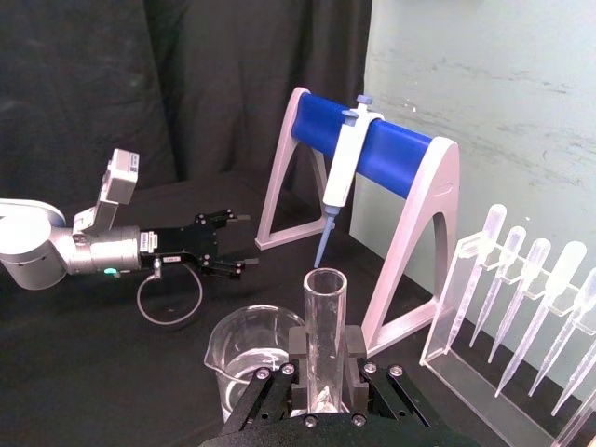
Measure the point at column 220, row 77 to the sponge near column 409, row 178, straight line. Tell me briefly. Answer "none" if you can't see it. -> none
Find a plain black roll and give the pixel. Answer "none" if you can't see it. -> none
